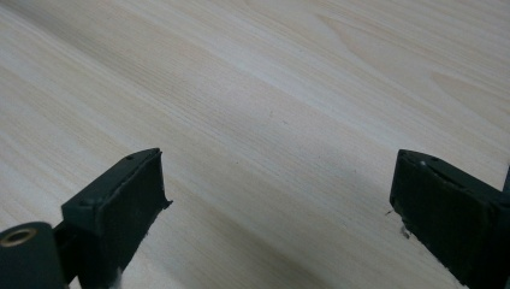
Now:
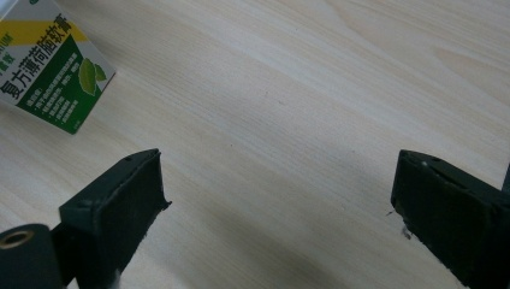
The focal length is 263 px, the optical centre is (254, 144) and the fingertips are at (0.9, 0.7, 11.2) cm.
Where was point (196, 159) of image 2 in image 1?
[203, 176]
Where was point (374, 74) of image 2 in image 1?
[375, 96]
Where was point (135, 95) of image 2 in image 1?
[144, 112]
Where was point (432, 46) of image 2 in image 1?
[429, 71]
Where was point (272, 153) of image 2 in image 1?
[277, 171]
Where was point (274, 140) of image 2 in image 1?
[279, 158]
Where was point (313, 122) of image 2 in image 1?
[316, 141]
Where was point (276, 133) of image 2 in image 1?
[280, 151]
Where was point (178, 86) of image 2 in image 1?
[186, 104]
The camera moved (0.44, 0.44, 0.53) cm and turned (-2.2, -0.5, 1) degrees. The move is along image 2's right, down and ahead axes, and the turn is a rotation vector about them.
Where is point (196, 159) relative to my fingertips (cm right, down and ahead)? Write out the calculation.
Match in image 1: (203, 176)
Lens distortion: small
Corrected for the turn = (203, 176) rotated by (2.2, 0.5, -1) degrees = (206, 167)
Parallax in x = 206 - 196 = 10 px
Pixels from centre = 206 - 254 = -48 px
Depth = (focal length * move right - pixels from centre * move ahead) / parallax = (263 * 0.44 - (-48) * 0.53) / 10 = (115.72 - (-25.44)) / 10 = 141.16 / 10 = 14.1 cm
Right of the camera = (x - centre x) * depth / focal length = (196 - 254) * 14.1 / 263 = -3.1 cm
Down from the camera = (y - centre y) * depth / focal length = (159 - 144) * 14.1 / 263 = 0.8 cm
From the fingertips = (right, down, depth) - fingertips = (-3.1, 0.8, 14.1) - (0.9, 0.7, 11.2) = (-4.0, 0.1, 2.9) cm
Between the fingers? no
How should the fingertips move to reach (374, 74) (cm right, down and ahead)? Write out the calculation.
Match in image 1: (375, 96)
Lens distortion: small
Corrected for the turn = (375, 96) rotated by (2.2, 0.5, -1) degrees = (378, 83)
Parallax in y = 83 - 74 = 9 px, too small to triangulate
Estimated depth ~ 15.7 cm
Right of the camera = (x - centre x) * depth / focal length = (374 - 254) * 15.7 / 263 = 7.2 cm
Down from the camera = (y - centre y) * depth / focal length = (74 - 144) * 15.7 / 263 = -4.2 cm
From the fingertips = (right, down, depth) - fingertips = (7.2, -4.2, 15.7) - (0.9, 0.7, 11.2) = (6.3, -4.9, 4.5) cm
Between the fingers? no
